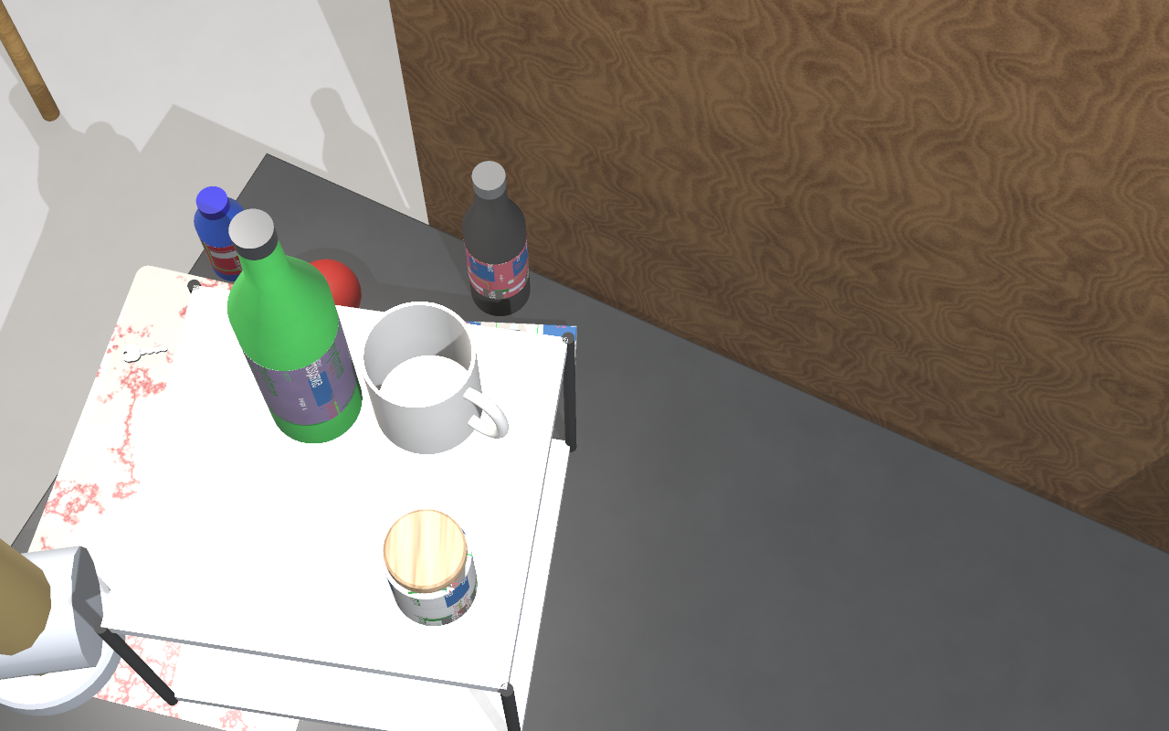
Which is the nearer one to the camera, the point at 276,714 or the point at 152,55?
the point at 276,714

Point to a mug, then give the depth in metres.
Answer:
[426,371], 1.437 metres

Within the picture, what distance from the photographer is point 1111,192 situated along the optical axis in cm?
166.6

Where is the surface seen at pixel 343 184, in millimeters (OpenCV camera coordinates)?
(-370, -279, 2673)

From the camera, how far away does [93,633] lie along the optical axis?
1541 mm

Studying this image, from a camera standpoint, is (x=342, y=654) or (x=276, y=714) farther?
(x=276, y=714)

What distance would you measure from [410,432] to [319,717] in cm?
34.7

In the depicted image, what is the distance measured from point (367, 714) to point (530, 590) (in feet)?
0.608

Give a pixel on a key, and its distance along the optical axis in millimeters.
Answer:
[138,352], 1725 millimeters

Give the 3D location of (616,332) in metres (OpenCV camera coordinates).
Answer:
(0.032, -0.033, 1.739)

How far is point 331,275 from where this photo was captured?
66.61 inches

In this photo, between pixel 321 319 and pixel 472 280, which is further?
pixel 472 280

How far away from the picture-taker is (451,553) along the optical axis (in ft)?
4.175

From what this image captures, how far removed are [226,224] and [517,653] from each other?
496mm

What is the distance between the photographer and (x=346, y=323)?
4.787ft

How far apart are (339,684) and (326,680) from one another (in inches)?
0.50

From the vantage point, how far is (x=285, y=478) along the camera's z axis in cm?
140.4

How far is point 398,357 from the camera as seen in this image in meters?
1.427

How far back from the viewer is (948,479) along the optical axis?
65.97 inches
